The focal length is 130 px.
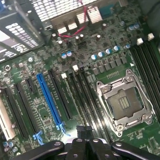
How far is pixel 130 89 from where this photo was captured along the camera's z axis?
0.225m

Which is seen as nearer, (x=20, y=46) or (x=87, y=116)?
(x=20, y=46)

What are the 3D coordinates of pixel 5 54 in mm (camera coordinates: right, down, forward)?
(-113, -39, 195)

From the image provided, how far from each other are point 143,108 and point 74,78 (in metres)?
0.127

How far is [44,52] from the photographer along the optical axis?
0.225 metres

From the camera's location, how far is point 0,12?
0.115 metres

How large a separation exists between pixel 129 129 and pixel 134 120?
0.020 meters

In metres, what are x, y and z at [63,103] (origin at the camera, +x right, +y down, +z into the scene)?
(-0.028, 0.038, 0.215)

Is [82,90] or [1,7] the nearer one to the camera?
[1,7]

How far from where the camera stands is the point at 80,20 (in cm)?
20.0

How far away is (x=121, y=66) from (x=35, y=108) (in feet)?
0.538

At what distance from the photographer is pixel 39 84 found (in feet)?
0.733

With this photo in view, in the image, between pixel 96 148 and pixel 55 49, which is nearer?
pixel 96 148

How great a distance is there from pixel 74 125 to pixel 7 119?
111 millimetres

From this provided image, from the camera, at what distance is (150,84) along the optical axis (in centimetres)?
22.9

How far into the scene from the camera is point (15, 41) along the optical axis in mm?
168

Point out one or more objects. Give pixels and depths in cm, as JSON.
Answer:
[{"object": "processor socket", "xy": [125, 102], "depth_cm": 22.6}, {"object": "perforated metal grille", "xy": [54, 8], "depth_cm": 17.0}, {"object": "motherboard", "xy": [81, 100], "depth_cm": 22.0}]

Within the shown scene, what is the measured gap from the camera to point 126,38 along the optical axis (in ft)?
0.755
